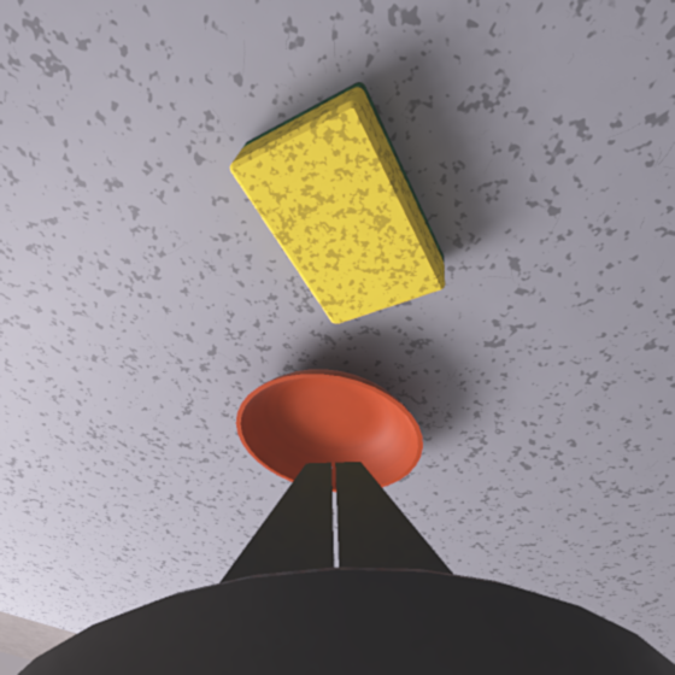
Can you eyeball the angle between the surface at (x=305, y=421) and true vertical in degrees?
90°

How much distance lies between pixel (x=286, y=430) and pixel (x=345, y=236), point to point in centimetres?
17.1 centimetres

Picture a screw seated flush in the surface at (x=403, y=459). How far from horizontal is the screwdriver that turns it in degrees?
34°

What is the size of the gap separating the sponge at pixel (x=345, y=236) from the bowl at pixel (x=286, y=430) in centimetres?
3.5 centimetres

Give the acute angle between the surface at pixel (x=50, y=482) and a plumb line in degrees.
90°

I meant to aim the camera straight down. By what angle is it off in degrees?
42°

